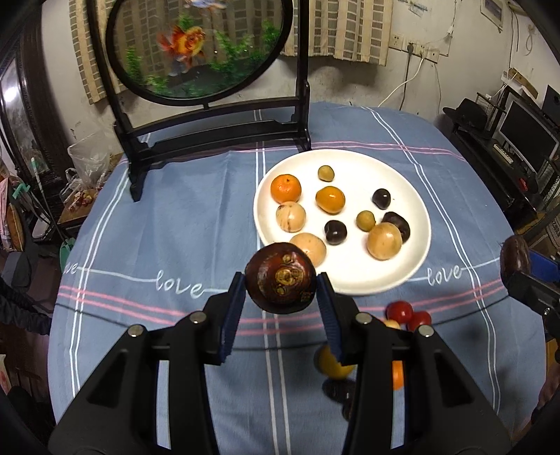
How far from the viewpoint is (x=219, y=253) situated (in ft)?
0.90

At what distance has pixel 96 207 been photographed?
0.32m

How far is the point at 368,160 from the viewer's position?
0.34 metres

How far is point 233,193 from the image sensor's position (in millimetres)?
336

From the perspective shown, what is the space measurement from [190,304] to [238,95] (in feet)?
3.19

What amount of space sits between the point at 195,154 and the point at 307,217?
27.3 cm

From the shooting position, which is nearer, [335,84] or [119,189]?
[119,189]

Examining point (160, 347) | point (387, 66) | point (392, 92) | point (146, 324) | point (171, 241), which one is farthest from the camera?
point (392, 92)

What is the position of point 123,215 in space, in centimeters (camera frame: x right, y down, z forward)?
(-28.2, -1.2, 31.4)

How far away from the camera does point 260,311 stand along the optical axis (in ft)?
0.75

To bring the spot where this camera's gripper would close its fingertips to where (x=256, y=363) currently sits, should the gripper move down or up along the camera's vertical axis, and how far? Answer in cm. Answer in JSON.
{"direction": "down", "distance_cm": 11.6}

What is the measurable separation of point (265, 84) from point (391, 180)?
0.83 m

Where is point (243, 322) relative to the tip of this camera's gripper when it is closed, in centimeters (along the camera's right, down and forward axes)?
(-4.0, 7.9, 9.0)

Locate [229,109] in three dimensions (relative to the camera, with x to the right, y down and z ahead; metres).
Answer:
(-0.088, -0.195, 0.330)

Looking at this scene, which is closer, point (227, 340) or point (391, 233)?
point (227, 340)

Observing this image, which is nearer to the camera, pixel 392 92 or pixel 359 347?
pixel 359 347

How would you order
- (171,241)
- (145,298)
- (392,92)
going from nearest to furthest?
1. (145,298)
2. (171,241)
3. (392,92)

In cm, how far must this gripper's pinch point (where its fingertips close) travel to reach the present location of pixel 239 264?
14.4

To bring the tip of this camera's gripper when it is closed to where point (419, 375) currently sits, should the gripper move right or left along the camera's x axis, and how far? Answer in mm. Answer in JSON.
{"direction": "right", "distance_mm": 45}

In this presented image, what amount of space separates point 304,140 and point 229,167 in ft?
0.48

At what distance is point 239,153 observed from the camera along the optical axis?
1.325 ft

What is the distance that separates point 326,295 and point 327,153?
1.007 feet

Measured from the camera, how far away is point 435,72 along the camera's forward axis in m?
0.72

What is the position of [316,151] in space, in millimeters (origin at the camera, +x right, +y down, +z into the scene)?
(63, -121, 355)

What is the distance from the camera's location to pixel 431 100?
0.86 metres

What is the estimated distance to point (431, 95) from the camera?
0.83 m

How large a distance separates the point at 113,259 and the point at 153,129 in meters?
0.24
